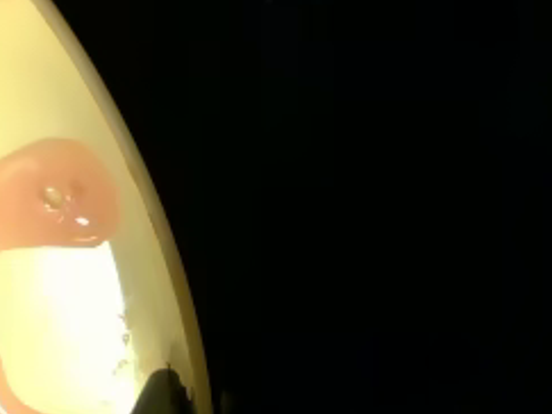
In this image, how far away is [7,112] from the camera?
3.37 inches

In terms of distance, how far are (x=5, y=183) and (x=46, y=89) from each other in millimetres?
13

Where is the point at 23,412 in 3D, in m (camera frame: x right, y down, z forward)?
(-0.034, 0.028, 0.098)

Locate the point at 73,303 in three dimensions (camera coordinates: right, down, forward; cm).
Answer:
(-2.6, 1.2, 9.2)

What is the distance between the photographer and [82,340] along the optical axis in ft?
0.307

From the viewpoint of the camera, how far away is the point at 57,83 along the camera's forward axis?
3.31 inches

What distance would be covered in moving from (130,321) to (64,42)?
3.5 centimetres

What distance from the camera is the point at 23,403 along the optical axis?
0.320 feet

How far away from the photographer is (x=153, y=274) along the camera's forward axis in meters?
0.090

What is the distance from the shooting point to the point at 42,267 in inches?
3.59

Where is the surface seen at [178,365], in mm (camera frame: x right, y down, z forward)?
(-12, 19, 91)

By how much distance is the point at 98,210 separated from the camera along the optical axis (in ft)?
0.290

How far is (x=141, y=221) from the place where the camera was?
88mm

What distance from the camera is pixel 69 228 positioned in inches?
3.52
